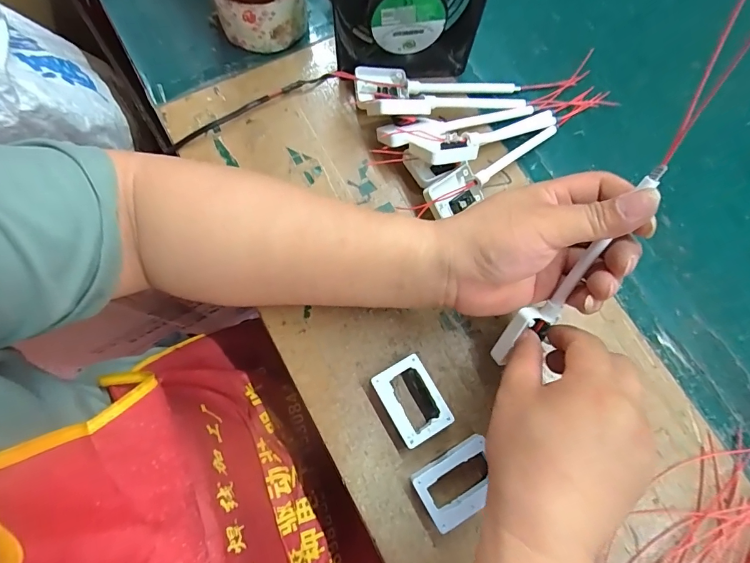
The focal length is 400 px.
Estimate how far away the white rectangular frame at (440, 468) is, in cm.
28.6
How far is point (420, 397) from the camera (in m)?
0.291
